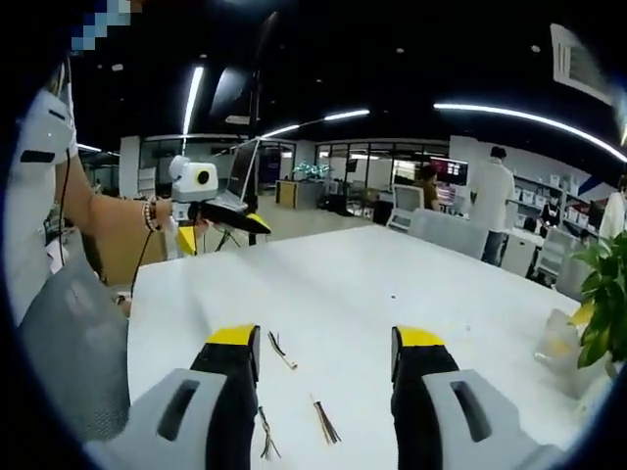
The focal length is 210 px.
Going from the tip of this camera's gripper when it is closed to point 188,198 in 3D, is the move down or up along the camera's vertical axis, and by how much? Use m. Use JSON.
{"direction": "up", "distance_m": 0.120}

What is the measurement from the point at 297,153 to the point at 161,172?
170.17 inches

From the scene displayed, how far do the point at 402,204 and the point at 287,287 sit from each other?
2203 millimetres

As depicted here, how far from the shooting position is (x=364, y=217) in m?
4.92

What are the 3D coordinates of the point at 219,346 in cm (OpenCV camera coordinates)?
(-4.8, 5.1, 7.9)

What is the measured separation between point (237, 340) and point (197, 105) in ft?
17.68

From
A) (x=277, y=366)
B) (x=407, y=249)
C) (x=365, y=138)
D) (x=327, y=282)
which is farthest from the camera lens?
(x=365, y=138)

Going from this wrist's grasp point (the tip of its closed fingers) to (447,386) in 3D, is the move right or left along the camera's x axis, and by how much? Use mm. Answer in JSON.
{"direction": "right", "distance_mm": 30}

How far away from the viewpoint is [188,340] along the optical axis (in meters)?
0.28

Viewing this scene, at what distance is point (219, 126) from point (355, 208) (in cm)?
459.6

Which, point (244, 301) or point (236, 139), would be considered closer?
point (244, 301)

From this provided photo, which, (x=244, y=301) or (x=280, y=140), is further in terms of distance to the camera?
(x=280, y=140)

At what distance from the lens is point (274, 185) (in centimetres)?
569.6

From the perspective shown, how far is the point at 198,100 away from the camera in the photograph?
322.1 centimetres

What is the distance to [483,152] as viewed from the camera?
367.3 cm

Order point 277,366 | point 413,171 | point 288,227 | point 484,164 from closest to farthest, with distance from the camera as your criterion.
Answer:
point 277,366, point 484,164, point 288,227, point 413,171

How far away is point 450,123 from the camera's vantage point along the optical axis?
12.837 feet

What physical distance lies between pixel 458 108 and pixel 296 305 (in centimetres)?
414.7

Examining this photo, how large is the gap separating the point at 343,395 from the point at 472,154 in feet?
18.94

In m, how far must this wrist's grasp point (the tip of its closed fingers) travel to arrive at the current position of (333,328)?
0.27

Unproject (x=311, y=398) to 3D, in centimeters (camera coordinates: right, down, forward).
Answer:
(-1.4, 21.7, 22.0)

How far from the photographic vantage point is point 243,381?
0.06 m

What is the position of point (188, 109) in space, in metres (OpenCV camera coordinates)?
(-3.113, -3.032, 3.410)

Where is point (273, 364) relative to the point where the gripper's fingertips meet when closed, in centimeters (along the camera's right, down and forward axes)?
(-8.5, 14.0, 14.4)

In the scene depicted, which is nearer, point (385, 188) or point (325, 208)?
point (385, 188)

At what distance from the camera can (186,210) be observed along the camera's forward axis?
27.4 centimetres

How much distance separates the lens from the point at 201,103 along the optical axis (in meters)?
3.39
